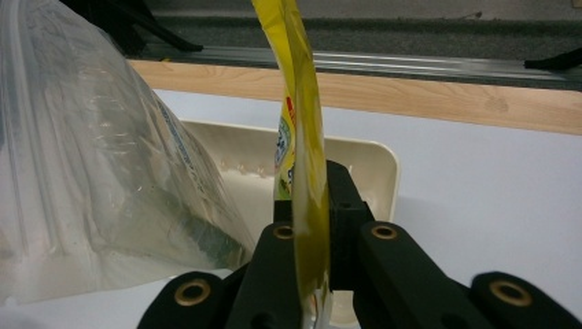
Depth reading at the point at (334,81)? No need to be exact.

Approximately 0.42 metres.

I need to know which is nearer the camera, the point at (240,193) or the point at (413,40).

The point at (240,193).

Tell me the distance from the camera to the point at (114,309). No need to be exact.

Approximately 0.32 metres.

